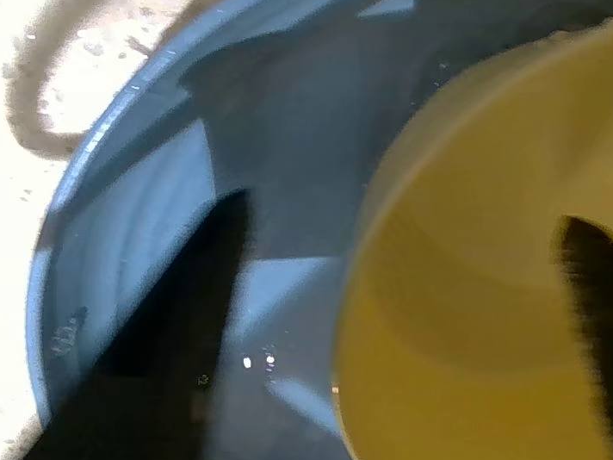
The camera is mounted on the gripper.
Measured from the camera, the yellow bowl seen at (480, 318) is 5.9 inches away.
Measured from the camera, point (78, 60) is 5.3 inches away.
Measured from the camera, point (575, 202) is 5.7 inches away.
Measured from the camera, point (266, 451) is 6.9 inches away.
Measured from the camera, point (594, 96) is 5.0 inches away.
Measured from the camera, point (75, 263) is 5.7 inches away.
